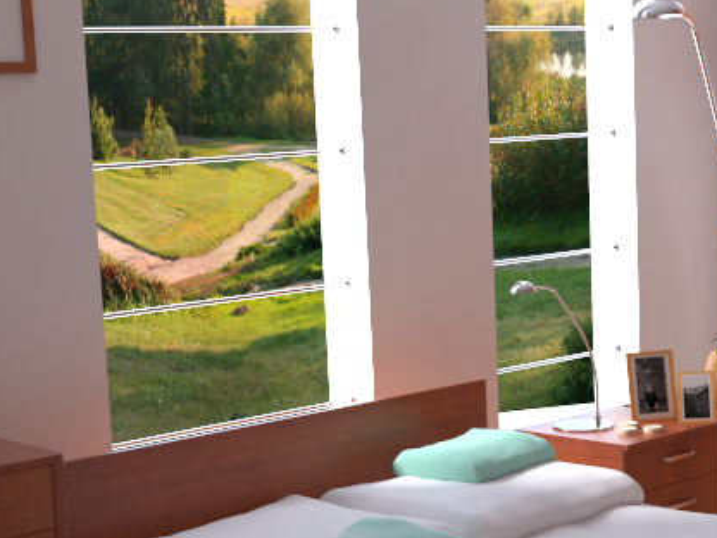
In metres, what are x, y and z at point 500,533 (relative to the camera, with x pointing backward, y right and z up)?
(-3.45, 0.32, -0.59)

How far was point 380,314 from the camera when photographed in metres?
4.35

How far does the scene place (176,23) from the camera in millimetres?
6283

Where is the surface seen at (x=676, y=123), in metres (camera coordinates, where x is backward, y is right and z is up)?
(-5.24, 1.04, 0.48)

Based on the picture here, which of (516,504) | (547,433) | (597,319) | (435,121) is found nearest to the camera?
(516,504)

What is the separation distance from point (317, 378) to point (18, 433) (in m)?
3.19

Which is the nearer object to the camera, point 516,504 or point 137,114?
point 516,504

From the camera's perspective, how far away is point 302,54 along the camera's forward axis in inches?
259

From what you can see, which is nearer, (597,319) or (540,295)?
(597,319)

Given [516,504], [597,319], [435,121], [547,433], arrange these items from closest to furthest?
[516,504]
[547,433]
[435,121]
[597,319]

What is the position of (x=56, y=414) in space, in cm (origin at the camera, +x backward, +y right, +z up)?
(-363, -73, -35)

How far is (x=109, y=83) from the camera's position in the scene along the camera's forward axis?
612 centimetres

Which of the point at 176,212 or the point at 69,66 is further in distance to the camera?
the point at 176,212

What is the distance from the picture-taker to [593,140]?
5220 mm

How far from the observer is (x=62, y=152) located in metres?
3.63

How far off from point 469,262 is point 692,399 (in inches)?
30.1

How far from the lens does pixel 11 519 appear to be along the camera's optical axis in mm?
3093

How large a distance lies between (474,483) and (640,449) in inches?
21.3

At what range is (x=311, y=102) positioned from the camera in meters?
6.60

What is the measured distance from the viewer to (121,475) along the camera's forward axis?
346 cm

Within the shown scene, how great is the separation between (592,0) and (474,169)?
92 cm

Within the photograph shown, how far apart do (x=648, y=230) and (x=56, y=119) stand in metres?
2.29

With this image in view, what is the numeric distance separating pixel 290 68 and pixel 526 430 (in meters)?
2.77
